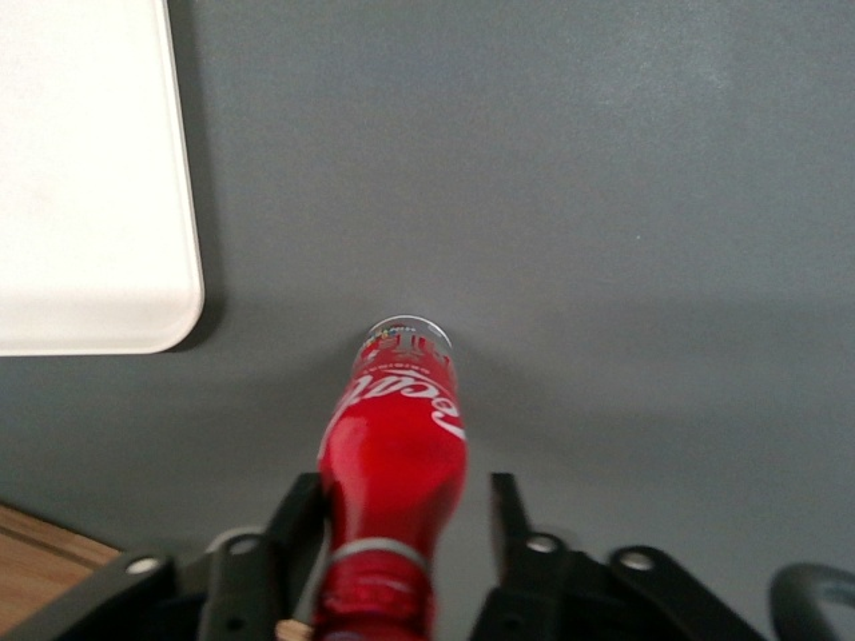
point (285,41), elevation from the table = 0.0 cm
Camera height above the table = 26.5 cm
